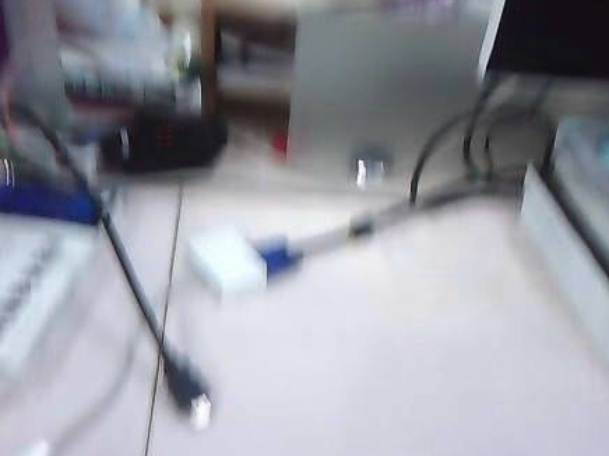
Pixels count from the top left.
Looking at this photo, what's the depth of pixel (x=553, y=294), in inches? Around 20.5 inches.
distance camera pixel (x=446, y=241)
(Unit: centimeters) Looks like 57.1 centimeters.
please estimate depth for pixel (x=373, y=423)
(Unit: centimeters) Estimated at 40.0 centimeters.
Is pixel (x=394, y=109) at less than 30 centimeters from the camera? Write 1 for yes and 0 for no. 0
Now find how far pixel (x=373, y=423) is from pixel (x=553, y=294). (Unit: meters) roughly 0.217 meters
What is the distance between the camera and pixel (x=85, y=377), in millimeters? That's 414 millimeters.
